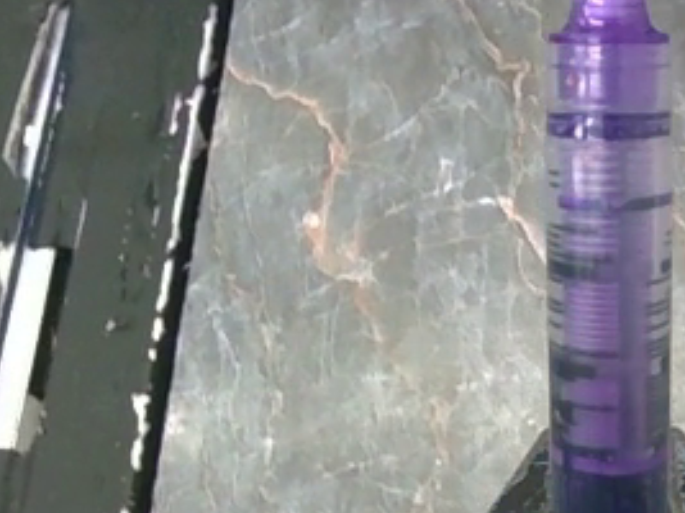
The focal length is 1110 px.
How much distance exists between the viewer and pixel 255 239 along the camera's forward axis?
1.240 ft

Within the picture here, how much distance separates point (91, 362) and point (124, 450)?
35 millimetres

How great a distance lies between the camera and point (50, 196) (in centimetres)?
42.5

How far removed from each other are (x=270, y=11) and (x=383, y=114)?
0.220 feet

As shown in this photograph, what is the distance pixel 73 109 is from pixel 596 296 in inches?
14.46

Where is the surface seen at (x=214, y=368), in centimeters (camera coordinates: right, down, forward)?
(-3.7, 3.5, 36.5)

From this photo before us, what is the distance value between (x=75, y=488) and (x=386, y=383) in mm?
106

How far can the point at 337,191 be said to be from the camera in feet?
1.215

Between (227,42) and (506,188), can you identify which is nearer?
(506,188)

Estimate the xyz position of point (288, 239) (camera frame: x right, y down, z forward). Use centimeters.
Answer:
(-1.5, -0.5, 37.2)

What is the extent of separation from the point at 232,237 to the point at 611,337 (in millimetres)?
296

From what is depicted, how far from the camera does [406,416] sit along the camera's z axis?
0.328 m

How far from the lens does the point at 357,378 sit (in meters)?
0.340

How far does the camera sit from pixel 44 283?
411 mm

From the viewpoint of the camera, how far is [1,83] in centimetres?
45.3

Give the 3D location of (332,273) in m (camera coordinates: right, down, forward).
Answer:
(-0.001, 0.005, 0.359)

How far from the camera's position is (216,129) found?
0.403 m

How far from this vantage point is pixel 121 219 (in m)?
0.406

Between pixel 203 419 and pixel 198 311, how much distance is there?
0.037 m
